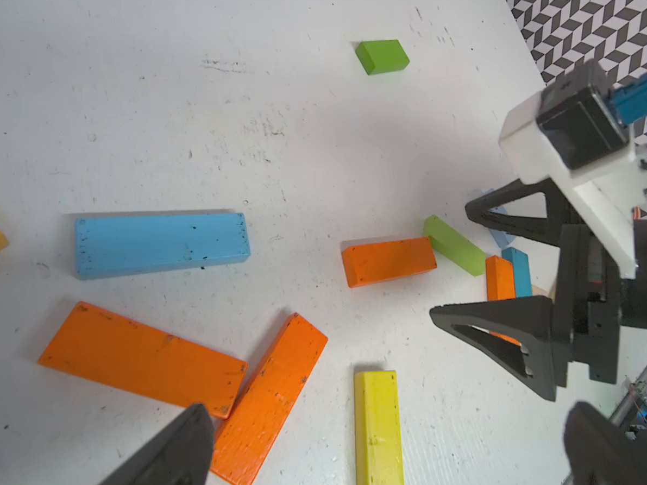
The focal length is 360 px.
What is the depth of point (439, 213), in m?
0.38
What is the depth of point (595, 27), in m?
0.67
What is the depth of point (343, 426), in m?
0.25
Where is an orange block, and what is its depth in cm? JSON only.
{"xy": [104, 347], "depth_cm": 18.2}
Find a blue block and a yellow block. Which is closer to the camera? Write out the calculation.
Blue block: pixel (122, 245), depth ≈ 20.1 cm
Yellow block: pixel (379, 447), depth ≈ 24.1 cm
Depths: 20.1 < 24.1
Closer: blue block
